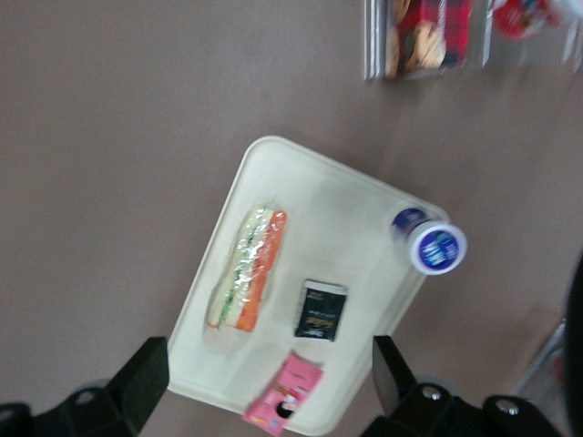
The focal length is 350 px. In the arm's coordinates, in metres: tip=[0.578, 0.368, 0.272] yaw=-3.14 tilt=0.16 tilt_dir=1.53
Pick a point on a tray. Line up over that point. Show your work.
Tray: pixel (320, 205)
Going straight down, the gripper lands at: (289, 198)
Gap right in the image ≈ 0.037 m
Gap up in the image ≈ -0.010 m
Image right, in the arm's axes = (cos(yaw), sin(yaw)) = (cos(-3.14), sin(-3.14)) = (-1.000, -0.002)
Image up, in the arm's axes = (-sin(yaw), cos(yaw)) = (0.002, -1.000)
Move = gap right × image right + gap up × image up = 0.037 × (-1.000, -0.002) + (-0.010) × (0.002, -1.000) = (-0.037, 0.010) m
New position = tip + move = (0.578, 0.368) + (-0.037, 0.010) = (0.541, 0.378) m
Length of the move = √((-0.037)² + 0.010²) = 0.038 m
Lined up already (within 0.02 m)? 0.038 ≥ 0.02, so no
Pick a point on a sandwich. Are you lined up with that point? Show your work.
Sandwich: pixel (248, 268)
Going straight down, the gripper lands at: (289, 198)
Gap right in the image ≈ -0.043 m
Gap up in the image ≈ -0.060 m
Image right, in the arm's axes = (cos(yaw), sin(yaw)) = (cos(-3.14), sin(-3.14)) = (-1.000, -0.002)
Image up, in the arm's axes = (-sin(yaw), cos(yaw)) = (0.002, -1.000)
Move = gap right × image right + gap up × image up = -0.043 × (-1.000, -0.002) + (-0.060) × (0.002, -1.000) = (0.043, 0.060) m
New position = tip + move = (0.578, 0.368) + (0.043, 0.060) = (0.621, 0.428) m
Length of the move = √(0.043² + 0.060²) = 0.074 m
Lined up (within 0.02 m)? 0.074 ≥ 0.02, so no
